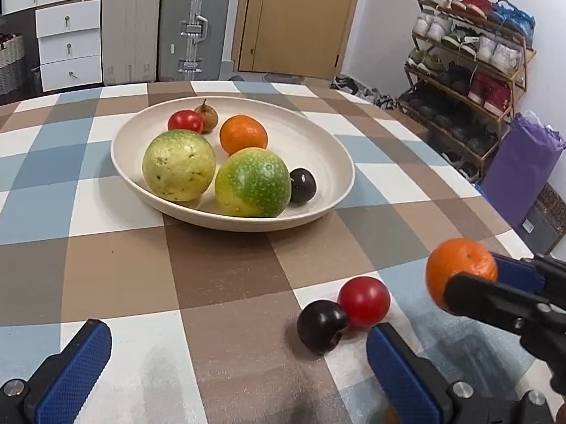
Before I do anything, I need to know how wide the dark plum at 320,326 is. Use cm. 2.6 centimeters
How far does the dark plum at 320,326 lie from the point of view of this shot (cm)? 13.8 centimeters
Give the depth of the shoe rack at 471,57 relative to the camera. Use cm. 91.6 centimeters
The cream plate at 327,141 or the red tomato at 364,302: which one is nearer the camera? the red tomato
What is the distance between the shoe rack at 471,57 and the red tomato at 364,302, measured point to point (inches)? 60.0 inches
